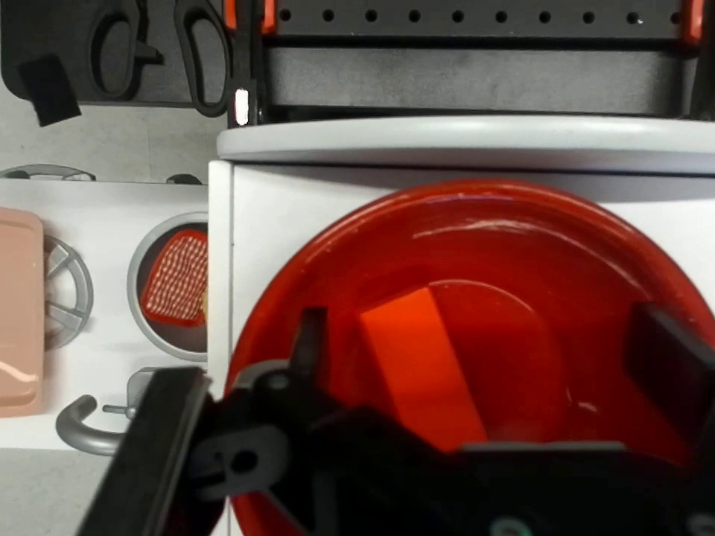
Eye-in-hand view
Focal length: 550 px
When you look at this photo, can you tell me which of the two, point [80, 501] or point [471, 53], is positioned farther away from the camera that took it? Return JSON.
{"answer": "point [80, 501]"}
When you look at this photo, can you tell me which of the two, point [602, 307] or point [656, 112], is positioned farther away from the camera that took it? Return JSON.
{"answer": "point [656, 112]"}
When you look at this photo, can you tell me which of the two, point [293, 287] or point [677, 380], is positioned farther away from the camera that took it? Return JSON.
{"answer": "point [293, 287]"}
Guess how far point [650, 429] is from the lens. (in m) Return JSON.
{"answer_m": 0.173}
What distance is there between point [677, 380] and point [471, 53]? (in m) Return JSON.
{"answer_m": 0.258}
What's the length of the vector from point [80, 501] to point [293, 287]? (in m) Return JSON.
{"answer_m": 1.178}
